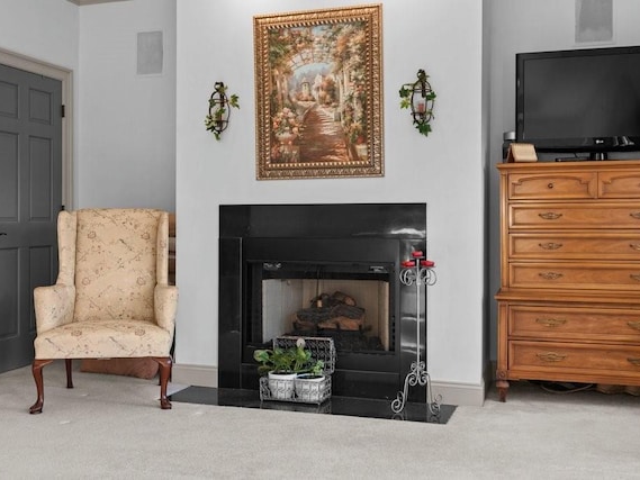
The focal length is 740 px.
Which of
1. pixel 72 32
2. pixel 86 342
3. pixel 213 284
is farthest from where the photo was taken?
pixel 72 32

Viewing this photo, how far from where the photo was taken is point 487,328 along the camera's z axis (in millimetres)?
4818

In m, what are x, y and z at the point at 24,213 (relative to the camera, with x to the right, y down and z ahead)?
(-2.14, -0.20, 5.37)

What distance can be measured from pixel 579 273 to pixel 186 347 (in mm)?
2489

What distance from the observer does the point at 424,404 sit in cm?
432

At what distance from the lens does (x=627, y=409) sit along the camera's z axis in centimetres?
417

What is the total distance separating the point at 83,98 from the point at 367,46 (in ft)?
8.57

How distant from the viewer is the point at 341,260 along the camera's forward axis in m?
4.51

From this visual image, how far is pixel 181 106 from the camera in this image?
4.89m

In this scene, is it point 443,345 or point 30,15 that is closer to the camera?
point 443,345

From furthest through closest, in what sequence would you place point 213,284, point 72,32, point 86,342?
point 72,32 > point 213,284 > point 86,342

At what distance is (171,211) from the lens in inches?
223

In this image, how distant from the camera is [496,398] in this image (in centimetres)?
445

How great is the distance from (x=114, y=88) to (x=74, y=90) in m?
0.32

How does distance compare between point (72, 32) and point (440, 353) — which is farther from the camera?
point (72, 32)

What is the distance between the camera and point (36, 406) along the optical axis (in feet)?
13.3

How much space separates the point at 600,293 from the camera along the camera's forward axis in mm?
4189

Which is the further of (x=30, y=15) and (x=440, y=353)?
(x=30, y=15)

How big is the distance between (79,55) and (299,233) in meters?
2.65

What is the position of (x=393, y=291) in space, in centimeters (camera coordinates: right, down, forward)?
(44, 31, 445)

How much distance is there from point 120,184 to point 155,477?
3.27 metres

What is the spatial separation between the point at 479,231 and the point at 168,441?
6.78 feet

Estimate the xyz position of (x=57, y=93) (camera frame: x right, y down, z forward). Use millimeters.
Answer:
(-2021, -1128, 5718)
